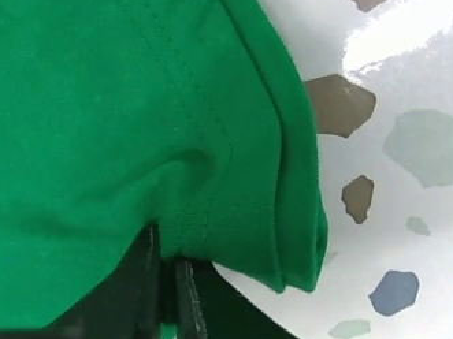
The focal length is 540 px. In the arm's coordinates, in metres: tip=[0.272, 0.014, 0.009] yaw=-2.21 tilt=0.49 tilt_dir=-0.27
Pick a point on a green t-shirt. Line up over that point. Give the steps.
Green t-shirt: pixel (3, 60)
Where the gripper would land: (169, 241)
Error right in the picture ~ -0.041 m
Error up in the picture ~ 0.050 m
Picture right, in the arm's axes = (cos(yaw), sin(yaw)) = (cos(-2.21), sin(-2.21)) = (-0.597, -0.803)
Picture up, in the arm's axes = (-sin(yaw), cos(yaw)) = (0.803, -0.597)
Move = error right * picture right + error up * picture up = -0.041 * (-0.597, -0.803) + 0.050 * (0.803, -0.597) = (0.065, 0.003) m
New position = tip + move = (0.272, 0.014) + (0.065, 0.003) = (0.337, 0.017) m
Distance to move = sqrt(0.065**2 + 0.003**2) = 0.065 m
Lined up before moving (within 0.02 m)? 0.065 >= 0.02, so no
